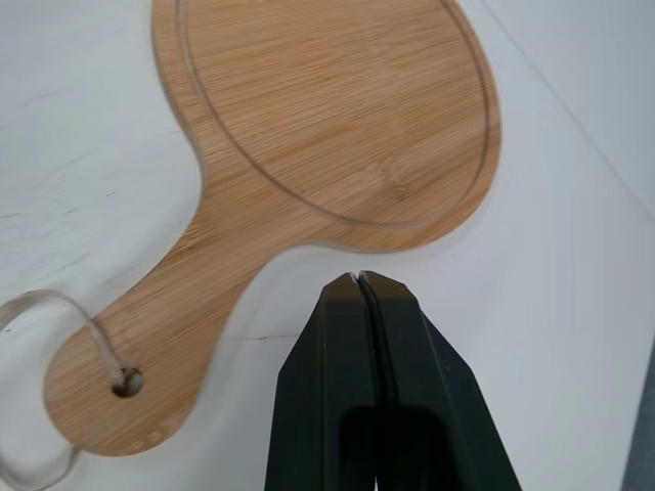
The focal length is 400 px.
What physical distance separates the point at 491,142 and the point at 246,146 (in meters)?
0.135

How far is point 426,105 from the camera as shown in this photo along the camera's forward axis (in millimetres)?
198

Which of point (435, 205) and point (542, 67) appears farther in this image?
point (542, 67)

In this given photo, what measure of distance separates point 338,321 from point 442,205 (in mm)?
137

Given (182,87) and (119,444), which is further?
(182,87)

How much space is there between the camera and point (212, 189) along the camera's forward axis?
0.152 meters

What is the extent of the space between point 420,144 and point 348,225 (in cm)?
5.8

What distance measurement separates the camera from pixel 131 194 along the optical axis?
152mm

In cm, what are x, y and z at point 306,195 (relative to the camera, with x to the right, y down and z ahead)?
(-0.9, -2.1, 16.5)

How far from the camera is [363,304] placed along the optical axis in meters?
0.077

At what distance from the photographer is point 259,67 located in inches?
6.49

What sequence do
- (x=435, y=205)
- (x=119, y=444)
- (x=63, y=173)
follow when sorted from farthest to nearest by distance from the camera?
(x=435, y=205)
(x=63, y=173)
(x=119, y=444)

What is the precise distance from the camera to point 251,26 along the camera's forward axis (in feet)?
0.544

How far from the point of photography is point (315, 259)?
165mm

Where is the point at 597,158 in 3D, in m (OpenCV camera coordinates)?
(0.186, -0.062, 0.274)

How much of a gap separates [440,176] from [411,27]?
7.8 centimetres

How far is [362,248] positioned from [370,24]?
0.354ft

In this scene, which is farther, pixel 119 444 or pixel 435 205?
pixel 435 205

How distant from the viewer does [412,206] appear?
0.186 m

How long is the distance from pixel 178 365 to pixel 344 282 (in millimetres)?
75

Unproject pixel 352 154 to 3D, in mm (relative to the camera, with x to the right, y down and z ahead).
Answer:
(10, -40, 175)

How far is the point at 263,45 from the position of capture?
0.545 ft

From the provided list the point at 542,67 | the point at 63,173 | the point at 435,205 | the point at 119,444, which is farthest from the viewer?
the point at 542,67
